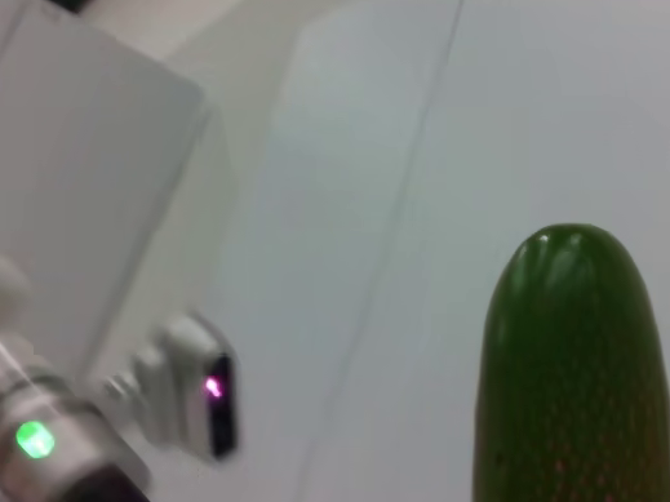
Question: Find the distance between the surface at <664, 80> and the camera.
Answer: Close to 49.6 cm.

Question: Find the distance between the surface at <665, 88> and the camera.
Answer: Close to 49.3 cm.

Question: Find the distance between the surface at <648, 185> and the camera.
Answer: Close to 48.0 cm.

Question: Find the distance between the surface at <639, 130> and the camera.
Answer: Close to 50.0 cm.

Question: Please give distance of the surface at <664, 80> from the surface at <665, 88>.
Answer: About 0.6 cm.

